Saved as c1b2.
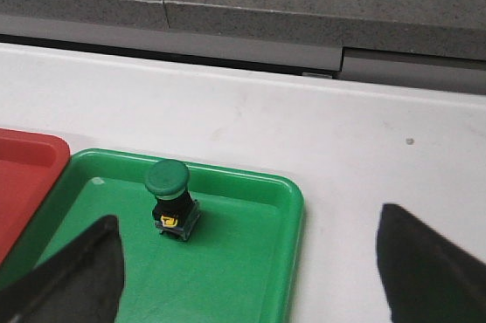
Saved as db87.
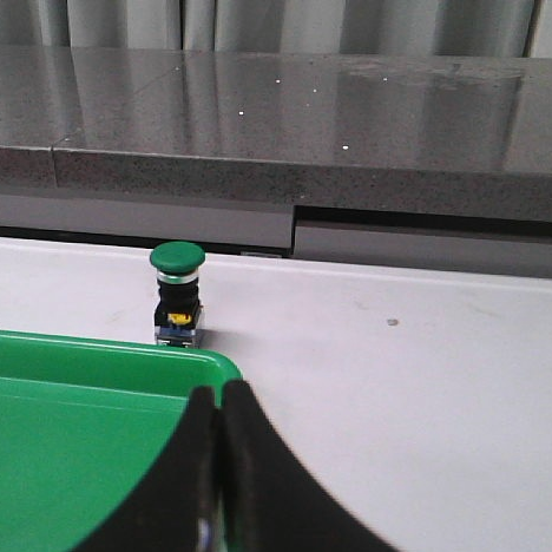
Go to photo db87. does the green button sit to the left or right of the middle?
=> Left
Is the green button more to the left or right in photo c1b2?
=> Left
